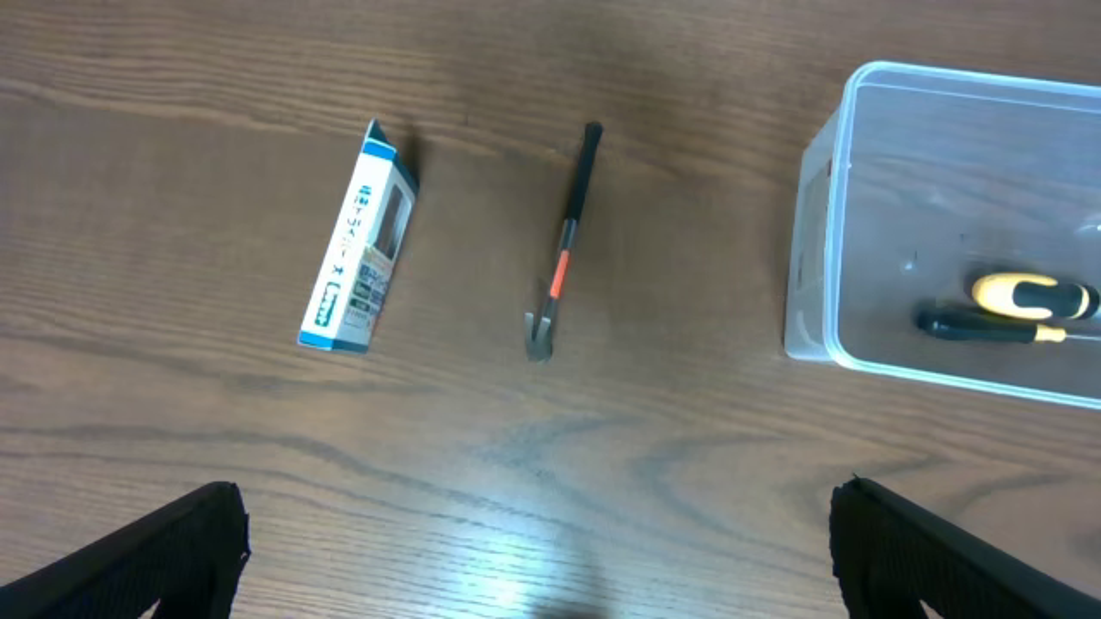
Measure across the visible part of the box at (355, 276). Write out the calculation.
True size ≈ 13.0 cm
Edges: (330, 350), (397, 153)
Size in the image = √((397 - 330)² + (350 - 153)²) = 208 px
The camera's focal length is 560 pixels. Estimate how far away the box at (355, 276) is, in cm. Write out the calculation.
Depth = focal length · true size / size in the image = 560 · 13.0 / 208 = 35.0 cm
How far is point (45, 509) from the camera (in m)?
0.40
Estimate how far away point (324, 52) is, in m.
0.45
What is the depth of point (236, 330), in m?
0.41
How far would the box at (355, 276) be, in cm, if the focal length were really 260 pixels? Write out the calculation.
Depth = focal length · true size / size in the image = 260 · 13.0 / 208 = 16.2 cm
